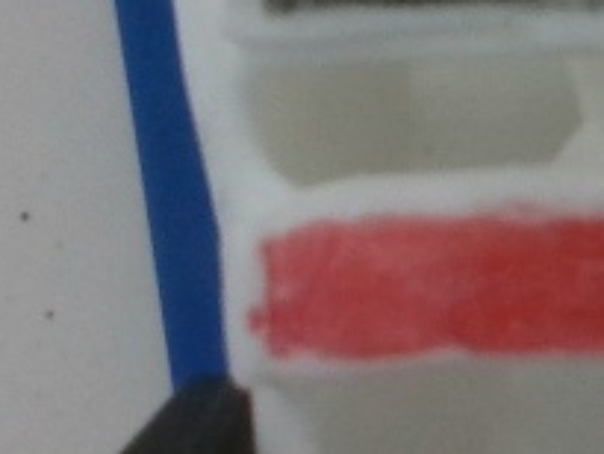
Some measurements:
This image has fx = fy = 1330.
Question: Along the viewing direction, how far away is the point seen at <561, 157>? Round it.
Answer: 3 inches.

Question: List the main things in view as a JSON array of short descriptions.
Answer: ["blue strip", "red band", "greyish patches", "white areas between the patches", "dark object at the bottom edge", "pale speckled surface"]

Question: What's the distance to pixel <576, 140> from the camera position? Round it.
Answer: 3 inches.

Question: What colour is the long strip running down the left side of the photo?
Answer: Deep blue

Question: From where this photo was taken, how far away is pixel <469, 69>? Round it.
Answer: 3 inches.

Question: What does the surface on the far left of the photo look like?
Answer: It is a plain, pale surface with a few small dark specks.

